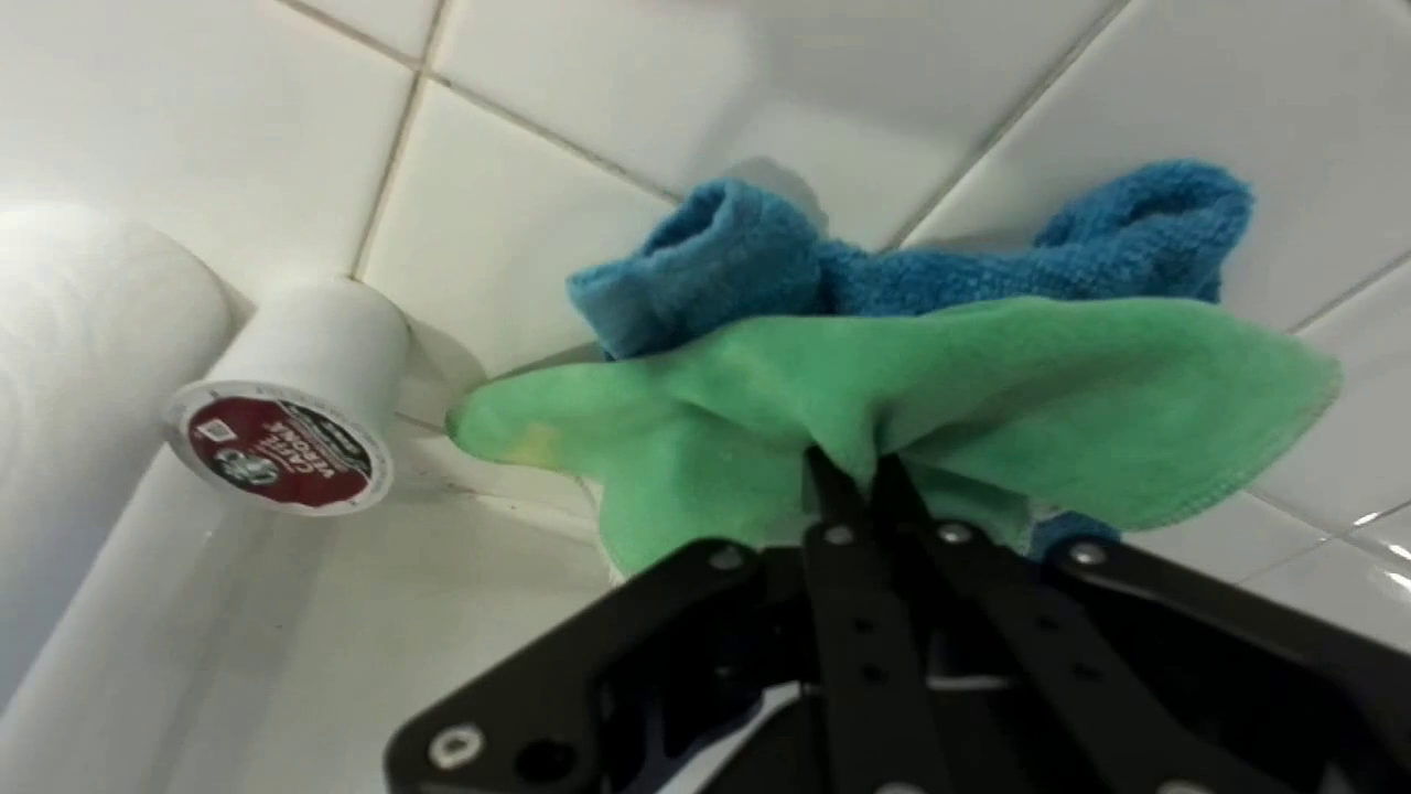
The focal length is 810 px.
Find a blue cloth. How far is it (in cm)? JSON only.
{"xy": [736, 260], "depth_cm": 17.6}
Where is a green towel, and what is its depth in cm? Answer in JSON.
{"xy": [1109, 409], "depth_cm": 15.8}
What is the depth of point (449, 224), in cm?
19.3
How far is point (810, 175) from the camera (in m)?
0.181
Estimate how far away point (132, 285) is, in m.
0.189
